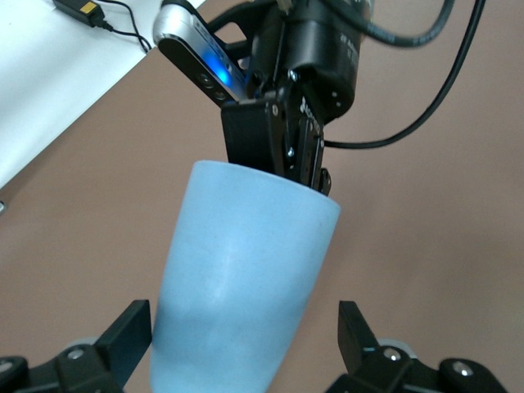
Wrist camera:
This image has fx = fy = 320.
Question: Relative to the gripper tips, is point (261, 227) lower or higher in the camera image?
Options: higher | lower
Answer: higher

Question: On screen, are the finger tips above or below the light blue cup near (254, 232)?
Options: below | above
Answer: below

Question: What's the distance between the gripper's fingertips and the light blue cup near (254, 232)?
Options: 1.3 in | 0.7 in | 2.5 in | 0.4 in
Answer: 2.5 in

